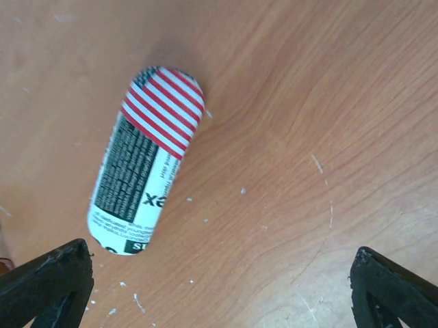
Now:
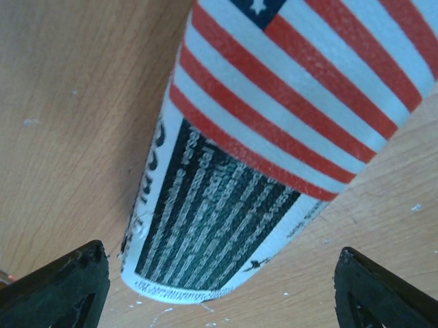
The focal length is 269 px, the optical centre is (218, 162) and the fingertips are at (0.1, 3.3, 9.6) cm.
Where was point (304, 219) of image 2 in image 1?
[165, 165]
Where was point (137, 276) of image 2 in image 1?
[94, 207]
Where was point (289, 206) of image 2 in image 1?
[156, 153]
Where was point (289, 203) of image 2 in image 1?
[156, 151]
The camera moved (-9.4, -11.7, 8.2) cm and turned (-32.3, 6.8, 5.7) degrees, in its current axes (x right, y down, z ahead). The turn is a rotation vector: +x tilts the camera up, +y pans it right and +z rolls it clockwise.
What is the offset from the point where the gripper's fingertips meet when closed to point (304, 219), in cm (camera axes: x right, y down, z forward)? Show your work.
Same point in image 1: (165, 165)
Lens distortion: small
Corrected for the turn = (165, 165) rotated by (32.3, -6.8, -5.7) degrees = (110, 2)
Parallax in y = 2 - 219 = -217 px
Pixels from centre = 2 - 162 = -160 px
Depth = (focal length * move down - pixels from centre * move ahead) / parallax = (269 * (-11.7) - (-160) * 8.2) / (-217) = (-3147.3 - (-1312)) / (-217) = -1835.3 / (-217) = 8.5 cm
Right of the camera = (x - centre x) * depth / focal length = (304 - 218) * 8.5 / 269 = 2.7 cm
Down from the camera = (y - centre y) * depth / focal length = (219 - 162) * 8.5 / 269 = 1.8 cm
Offset = (right, down, depth) - fingertips = (2.7, 1.8, 8.5) - (0.1, 3.3, 9.6) = (2.6, -1.5, -1.1) cm
Is that point where the fingertips would close? maybe
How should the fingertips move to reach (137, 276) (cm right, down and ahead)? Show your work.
Same point in image 1: (94, 207)
Lens distortion: small
Corrected for the turn = (94, 207) rotated by (32.3, -6.8, -5.7) degrees = (41, 63)
Parallax in y = 63 - 276 = -213 px
Pixels from centre = 63 - 162 = -99 px
Depth = (focal length * move down - pixels from centre * move ahead) / parallax = (269 * (-11.7) - (-99) * 8.2) / (-213) = (-3147.3 - (-811.8)) / (-213) = -2335.5 / (-213) = 11.0 cm
Right of the camera = (x - centre x) * depth / focal length = (137 - 218) * 11.0 / 269 = -3.3 cm
Down from the camera = (y - centre y) * depth / focal length = (276 - 162) * 11.0 / 269 = 4.7 cm
Offset = (right, down, depth) - fingertips = (-3.3, 4.7, 11.0) - (0.1, 3.3, 9.6) = (-3.4, 1.4, 1.4) cm
Is that point where the fingertips would close? no
